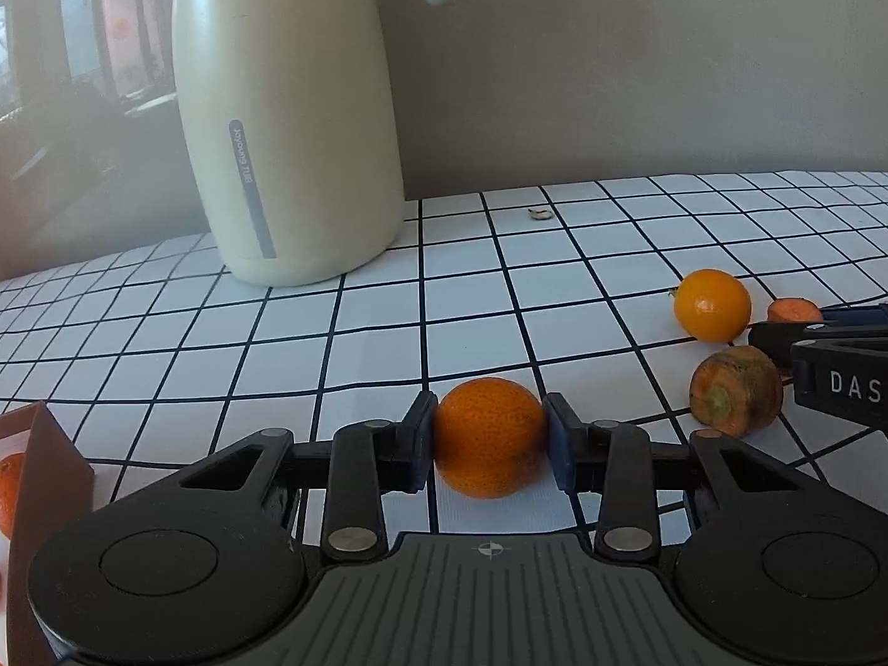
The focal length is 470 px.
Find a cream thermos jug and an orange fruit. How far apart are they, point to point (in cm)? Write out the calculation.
Cream thermos jug: pixel (279, 62), depth ≈ 20.0 cm
Orange fruit: pixel (489, 425), depth ≈ 12.6 cm
Gap in the image plane ≈ 18.6 cm
Depth gap = 20.0 - 12.6 = 7.4 cm
Total distance = sqrt(gap in the image plane^2 + depth gap^2) = sqrt(18.6^2 + 7.4^2) = 20.0 cm
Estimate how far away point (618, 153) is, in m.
0.390
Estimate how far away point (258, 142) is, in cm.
21.4
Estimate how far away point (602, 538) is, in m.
0.062
